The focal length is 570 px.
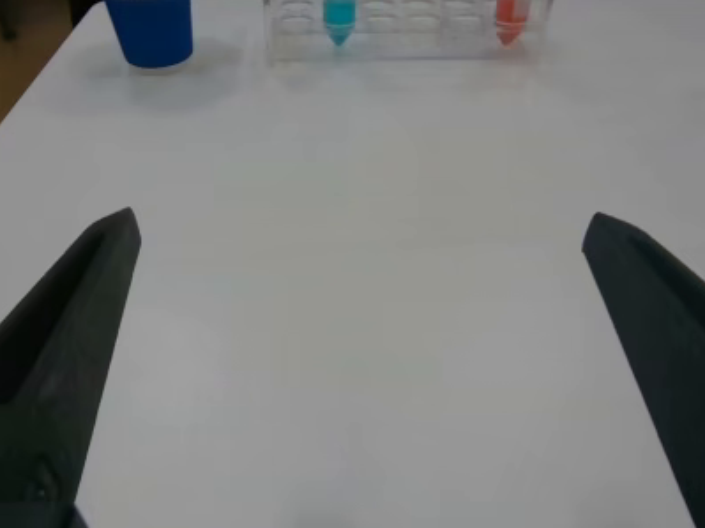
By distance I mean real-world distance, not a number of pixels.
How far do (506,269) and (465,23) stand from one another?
282mm

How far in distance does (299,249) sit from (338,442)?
120mm

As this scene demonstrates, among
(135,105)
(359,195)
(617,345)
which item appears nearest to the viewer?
(617,345)

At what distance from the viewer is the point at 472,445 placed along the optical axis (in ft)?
0.804

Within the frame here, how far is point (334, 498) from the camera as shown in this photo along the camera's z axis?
0.741 ft

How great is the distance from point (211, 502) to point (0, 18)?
267.3 cm

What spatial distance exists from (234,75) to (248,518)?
36.5 cm

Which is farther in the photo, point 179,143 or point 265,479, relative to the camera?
point 179,143

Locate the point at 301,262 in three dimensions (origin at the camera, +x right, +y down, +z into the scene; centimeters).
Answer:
(-2.9, -0.1, 31.8)

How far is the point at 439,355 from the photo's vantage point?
27.7 cm

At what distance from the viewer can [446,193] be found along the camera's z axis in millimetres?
367

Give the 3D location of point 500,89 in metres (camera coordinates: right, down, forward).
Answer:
(0.120, -0.142, 0.469)

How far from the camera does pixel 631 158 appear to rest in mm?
402

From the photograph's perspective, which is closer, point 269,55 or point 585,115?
point 585,115

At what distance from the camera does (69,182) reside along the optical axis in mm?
361

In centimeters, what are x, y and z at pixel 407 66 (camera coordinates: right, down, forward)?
(4.7, -17.1, 49.3)

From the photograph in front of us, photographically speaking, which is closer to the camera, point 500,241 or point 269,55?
point 500,241

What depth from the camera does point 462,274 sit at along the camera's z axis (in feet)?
1.037

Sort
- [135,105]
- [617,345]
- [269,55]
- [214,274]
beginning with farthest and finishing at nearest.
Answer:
[269,55] → [135,105] → [214,274] → [617,345]

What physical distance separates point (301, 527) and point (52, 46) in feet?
8.024

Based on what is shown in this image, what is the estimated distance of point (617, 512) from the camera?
22.8cm

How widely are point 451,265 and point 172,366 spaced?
15.7cm

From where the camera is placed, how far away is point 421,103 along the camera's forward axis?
448 mm
